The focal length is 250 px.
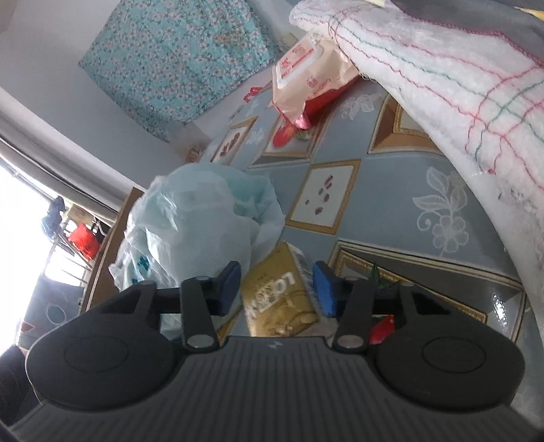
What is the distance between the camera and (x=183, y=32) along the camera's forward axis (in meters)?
1.346

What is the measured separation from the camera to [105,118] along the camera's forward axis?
63.08 inches

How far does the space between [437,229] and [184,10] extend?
1.877 m

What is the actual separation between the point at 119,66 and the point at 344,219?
215.6cm

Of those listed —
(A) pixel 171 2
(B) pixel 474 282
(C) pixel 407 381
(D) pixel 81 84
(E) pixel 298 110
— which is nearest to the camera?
(C) pixel 407 381

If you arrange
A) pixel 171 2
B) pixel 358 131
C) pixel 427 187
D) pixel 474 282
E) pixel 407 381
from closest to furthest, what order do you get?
pixel 407 381 < pixel 474 282 < pixel 427 187 < pixel 358 131 < pixel 171 2

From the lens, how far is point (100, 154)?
58.06 inches

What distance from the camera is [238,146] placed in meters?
0.458

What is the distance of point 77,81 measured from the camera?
1.426 m

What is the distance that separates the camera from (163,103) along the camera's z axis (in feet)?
5.738

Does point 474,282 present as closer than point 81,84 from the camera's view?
Yes

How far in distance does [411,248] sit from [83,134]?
2.039 metres

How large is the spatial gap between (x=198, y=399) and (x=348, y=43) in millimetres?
295

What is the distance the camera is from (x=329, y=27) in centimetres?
26.0

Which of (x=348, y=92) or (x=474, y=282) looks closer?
(x=474, y=282)

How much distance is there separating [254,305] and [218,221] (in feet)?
0.282

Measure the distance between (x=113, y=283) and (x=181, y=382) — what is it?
350 mm

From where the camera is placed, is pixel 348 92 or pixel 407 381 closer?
pixel 407 381

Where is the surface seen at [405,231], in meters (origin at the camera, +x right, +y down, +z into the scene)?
(0.074, 0.013, 0.133)

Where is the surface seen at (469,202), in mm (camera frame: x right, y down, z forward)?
(105, -3, 109)

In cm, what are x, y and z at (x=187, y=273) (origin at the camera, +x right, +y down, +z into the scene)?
(-6.6, 4.8, 17.6)

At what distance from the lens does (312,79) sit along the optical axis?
25.8 centimetres

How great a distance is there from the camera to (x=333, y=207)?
18.8 cm
